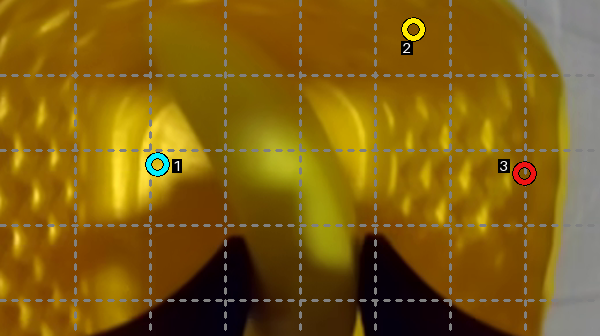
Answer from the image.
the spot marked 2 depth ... 14.5 centimetres
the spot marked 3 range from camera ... 13.5 centimetres
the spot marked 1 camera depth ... 19.3 centimetres
